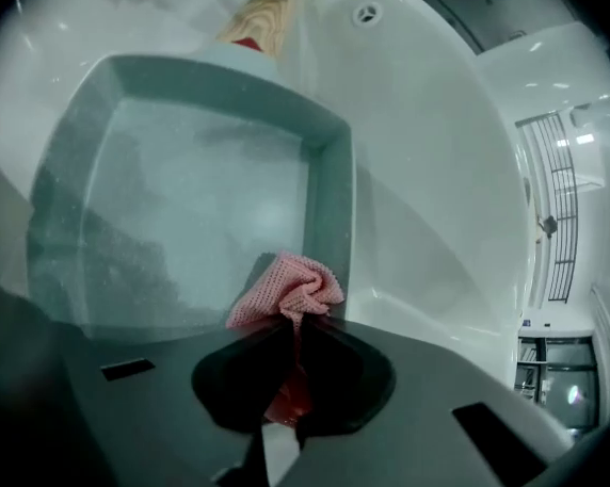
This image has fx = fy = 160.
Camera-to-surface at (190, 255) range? I'd say 8.3 cm.
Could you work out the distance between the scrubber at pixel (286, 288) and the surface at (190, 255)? The distance is about 6.4 cm.
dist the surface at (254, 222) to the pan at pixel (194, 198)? Just about 4.0 cm.
